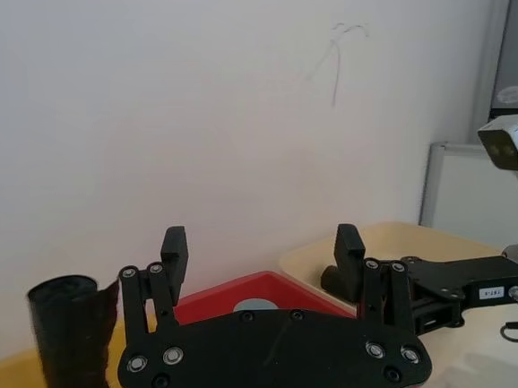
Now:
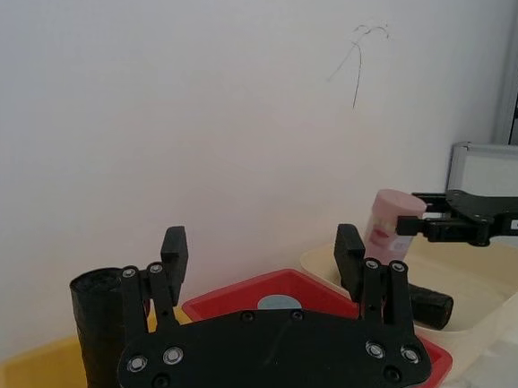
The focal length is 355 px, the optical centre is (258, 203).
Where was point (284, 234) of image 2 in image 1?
[263, 235]
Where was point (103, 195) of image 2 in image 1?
[70, 197]
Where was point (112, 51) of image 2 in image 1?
[78, 44]
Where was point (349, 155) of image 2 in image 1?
[328, 155]
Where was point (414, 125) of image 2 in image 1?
[393, 124]
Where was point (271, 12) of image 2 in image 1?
[247, 7]
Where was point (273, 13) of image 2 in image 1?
[250, 9]
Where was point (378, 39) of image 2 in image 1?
[357, 38]
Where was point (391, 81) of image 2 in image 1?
[370, 80]
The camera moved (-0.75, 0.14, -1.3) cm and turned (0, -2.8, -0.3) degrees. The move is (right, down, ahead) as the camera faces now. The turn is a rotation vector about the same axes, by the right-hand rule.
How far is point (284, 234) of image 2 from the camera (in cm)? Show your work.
Same point in image 1: (263, 235)
Lens distortion: small
Without the rotation = (263, 235) rotated by (0, 2.8, 0.3) degrees = (280, 235)
Parallax in x = 280 − 284 = -4 px, too small to triangulate
Estimated depth ≈ 59.1 cm
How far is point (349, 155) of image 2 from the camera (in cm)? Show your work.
Same point in image 1: (328, 155)
Lens distortion: small
Without the rotation = (328, 155) rotated by (0, 2.8, 0.3) degrees = (346, 155)
Parallax in x = 346 − 349 = -3 px, too small to triangulate
Estimated depth ≈ 65.1 cm
